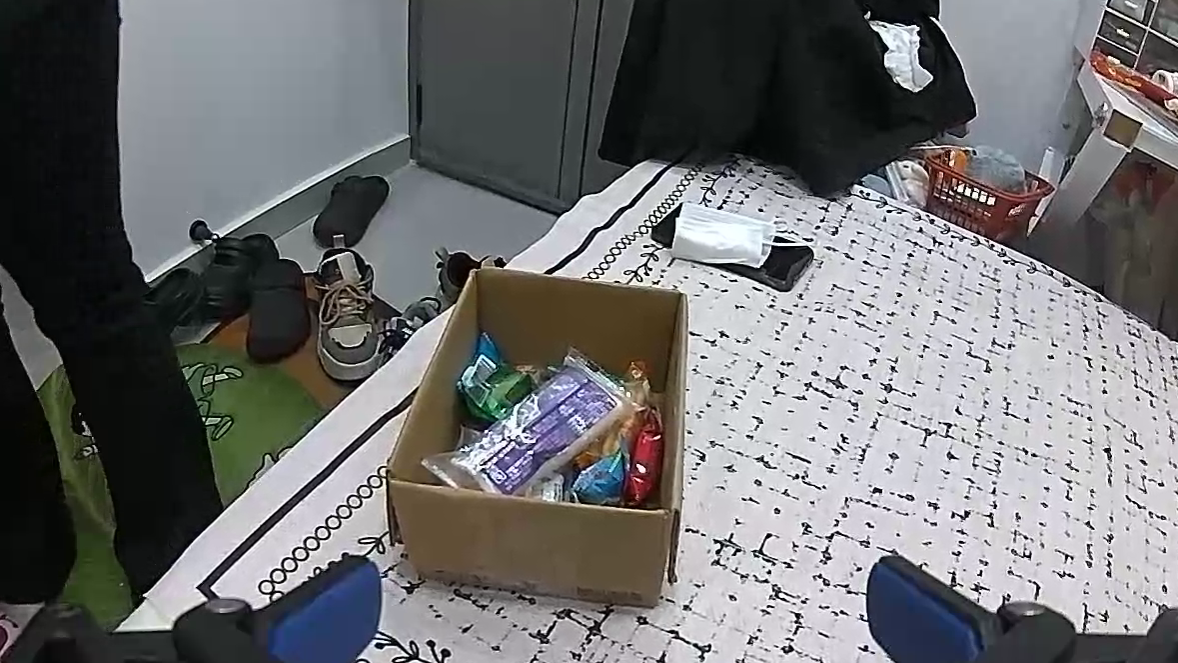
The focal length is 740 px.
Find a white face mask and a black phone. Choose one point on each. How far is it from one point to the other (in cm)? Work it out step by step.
White face mask: pixel (704, 233), depth ≈ 70.5 cm
Black phone: pixel (782, 269), depth ≈ 72.0 cm
Difference in the image plane ≈ 8.5 cm
Depth difference = 72.0 − 70.5 = 1.5 cm
Straight-line distance = √(difference in the image plane² + depth difference²) = √(8.5² + 1.5²) = 8.6 cm
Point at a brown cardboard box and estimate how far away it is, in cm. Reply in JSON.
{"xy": [593, 554], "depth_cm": 39.8}
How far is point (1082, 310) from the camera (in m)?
0.74
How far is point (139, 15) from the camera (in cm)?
97.9
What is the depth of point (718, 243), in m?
0.71
